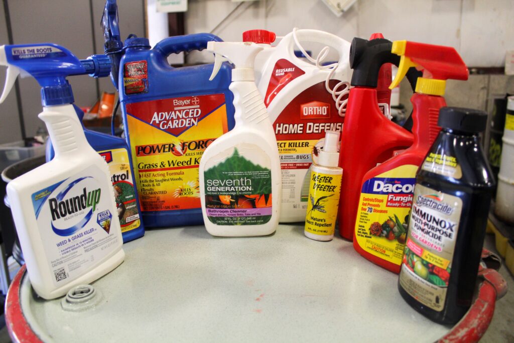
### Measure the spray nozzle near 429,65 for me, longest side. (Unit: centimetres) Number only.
9.3

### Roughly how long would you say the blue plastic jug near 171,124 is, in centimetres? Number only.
27.5

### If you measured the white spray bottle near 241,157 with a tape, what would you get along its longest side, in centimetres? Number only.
26.6

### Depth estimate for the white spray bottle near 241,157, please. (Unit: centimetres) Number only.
60.4

